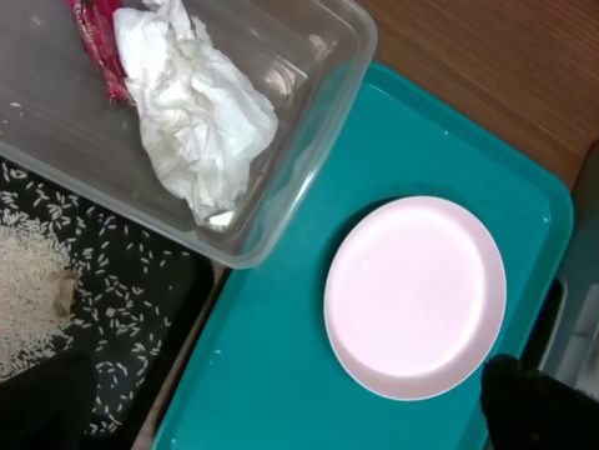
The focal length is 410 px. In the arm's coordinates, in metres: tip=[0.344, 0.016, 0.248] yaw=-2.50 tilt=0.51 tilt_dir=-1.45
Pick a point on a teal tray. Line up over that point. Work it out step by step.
Teal tray: at (268, 395)
Spot straight below the gripper: (208, 259)
Offset right in the picture: about 0.053 m
Offset up in the picture: about -0.122 m
Picture right, in the arm's axes = (cos(yaw), sin(yaw)) = (cos(-2.50), sin(-2.50)) = (-0.801, -0.598)
Picture up, in the arm's axes = (-sin(yaw), cos(yaw)) = (0.598, -0.801)
Move = offset right * picture right + offset up * picture up = 0.053 * (-0.801, -0.598) + (-0.122) * (0.598, -0.801) = (-0.115, 0.066) m
New position = tip + move = (0.344, 0.016) + (-0.115, 0.066) = (0.229, 0.082) m
Distance to move = sqrt((-0.115)^2 + 0.066^2) = 0.133 m
Lined up to begin with (within 0.02 m)? 0.133 >= 0.02, so no
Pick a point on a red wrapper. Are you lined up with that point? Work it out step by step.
Red wrapper: at (94, 26)
Spot straight below the gripper: (208, 259)
Offset right in the picture: about -0.081 m
Offset up in the picture: about 0.164 m
Picture right, in the arm's axes = (cos(yaw), sin(yaw)) = (cos(-2.50), sin(-2.50)) = (-0.801, -0.598)
Picture up, in the arm's axes = (-sin(yaw), cos(yaw)) = (0.598, -0.801)
Move = offset right * picture right + offset up * picture up = -0.081 * (-0.801, -0.598) + 0.164 * (0.598, -0.801) = (0.163, -0.083) m
New position = tip + move = (0.344, 0.016) + (0.163, -0.083) = (0.507, -0.067) m
Distance to move = sqrt(0.163^2 + (-0.083)^2) = 0.183 m
Lined up (within 0.02 m)? 0.183 >= 0.02, so no
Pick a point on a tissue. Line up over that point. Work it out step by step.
Tissue: at (207, 118)
Spot straight below the gripper: (208, 259)
Offset right in the picture: about -0.004 m
Offset up in the picture: about 0.109 m
Picture right, in the arm's axes = (cos(yaw), sin(yaw)) = (cos(-2.50), sin(-2.50)) = (-0.801, -0.598)
Picture up, in the arm's axes = (-sin(yaw), cos(yaw)) = (0.598, -0.801)
Move = offset right * picture right + offset up * picture up = -0.004 * (-0.801, -0.598) + 0.109 * (0.598, -0.801) = (0.068, -0.085) m
New position = tip + move = (0.344, 0.016) + (0.068, -0.085) = (0.412, -0.069) m
Distance to move = sqrt(0.068^2 + (-0.085)^2) = 0.109 m
Lined up to begin with (within 0.02 m)? 0.109 >= 0.02, so no
